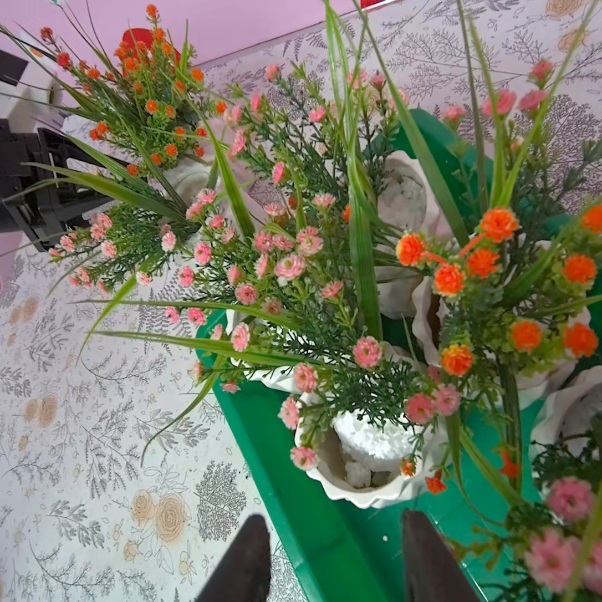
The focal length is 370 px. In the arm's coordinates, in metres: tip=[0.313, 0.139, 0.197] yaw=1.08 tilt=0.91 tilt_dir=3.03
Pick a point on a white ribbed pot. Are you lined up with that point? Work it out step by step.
White ribbed pot: pixel (392, 488)
Spot straight below the gripper: (451, 501)
Error right in the image: about -0.016 m
Error up in the image: about 0.009 m
Image right, in the arm's axes = (cos(yaw), sin(yaw)) = (cos(1.08), sin(1.08)) = (0.471, 0.882)
Image up, in the arm's axes = (-sin(yaw), cos(yaw)) = (-0.882, 0.471)
Move = error right * image right + error up * image up = -0.016 * (0.471, 0.882) + 0.009 * (-0.882, 0.471) = (-0.015, -0.010) m
New position = tip + move = (0.313, 0.139) + (-0.015, -0.010) = (0.298, 0.129) m
Distance to move = sqrt((-0.015)^2 + (-0.010)^2) = 0.018 m
Lined up (within 0.02 m)? 0.018 < 0.02, so yes
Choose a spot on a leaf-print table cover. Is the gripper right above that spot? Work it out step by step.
Leaf-print table cover: pixel (75, 544)
Spot straight below the gripper: (451, 501)
Error right in the image: about -0.401 m
Error up in the image: about -0.054 m
Image right, in the arm's axes = (cos(yaw), sin(yaw)) = (cos(1.08), sin(1.08)) = (0.471, 0.882)
Image up, in the arm's axes = (-sin(yaw), cos(yaw)) = (-0.882, 0.471)
Move = error right * image right + error up * image up = -0.401 * (0.471, 0.882) + (-0.054) * (-0.882, 0.471) = (-0.141, -0.379) m
New position = tip + move = (0.313, 0.139) + (-0.141, -0.379) = (0.172, -0.240) m
Distance to move = sqrt((-0.141)^2 + (-0.379)^2) = 0.404 m
Lined up (within 0.02 m)? 0.404 >= 0.02, so no
